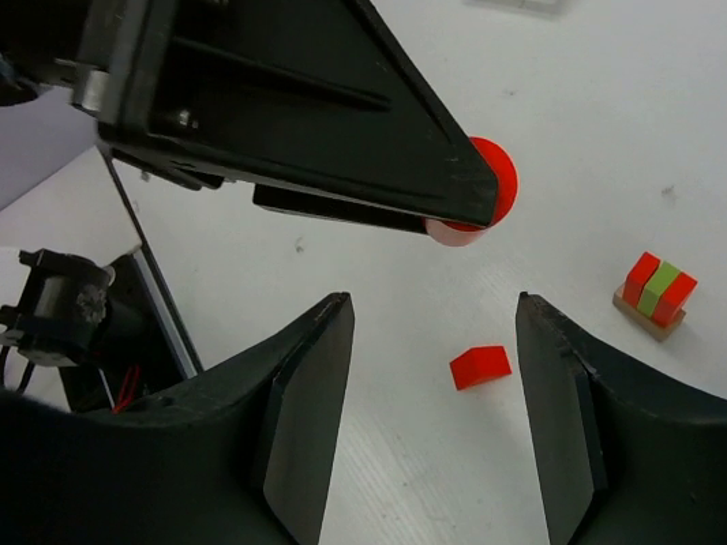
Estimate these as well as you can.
Q1. From the camera's view, does putting your hand on the right side of the tower and pushing move the tower toward the red wedge?
A1. yes

Q2. Facing the camera, which way do I nudge the tower so it gets nearer the red wedge, my right or left?
A2. right

